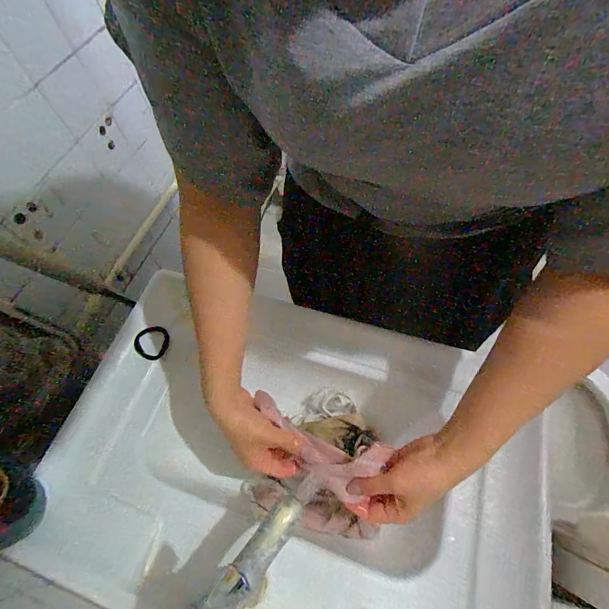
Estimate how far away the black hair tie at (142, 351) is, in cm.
52.2
